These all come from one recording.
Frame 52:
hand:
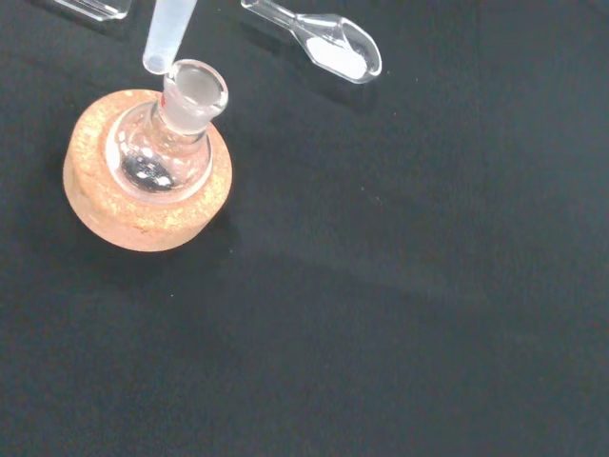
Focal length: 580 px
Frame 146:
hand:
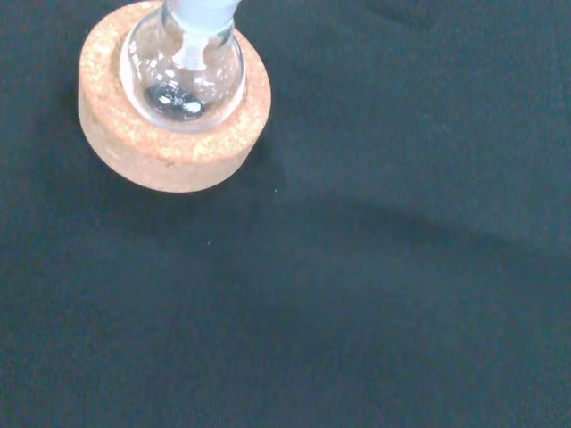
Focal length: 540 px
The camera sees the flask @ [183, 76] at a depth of 20.6 centimetres.
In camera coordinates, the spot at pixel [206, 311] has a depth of 22.4 centimetres.
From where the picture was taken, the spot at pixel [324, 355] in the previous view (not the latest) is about 32.5 centimetres away.
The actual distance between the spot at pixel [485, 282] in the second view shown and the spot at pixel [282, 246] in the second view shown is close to 11.1 centimetres.
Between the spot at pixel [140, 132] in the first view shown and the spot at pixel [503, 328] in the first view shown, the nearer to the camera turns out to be the spot at pixel [140, 132] in the first view shown.
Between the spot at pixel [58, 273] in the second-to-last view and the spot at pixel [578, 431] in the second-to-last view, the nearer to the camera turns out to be the spot at pixel [58, 273] in the second-to-last view.
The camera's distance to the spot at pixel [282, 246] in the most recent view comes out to 24.7 centimetres.
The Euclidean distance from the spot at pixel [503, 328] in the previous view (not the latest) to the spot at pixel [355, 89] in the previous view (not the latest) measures 19.6 centimetres.
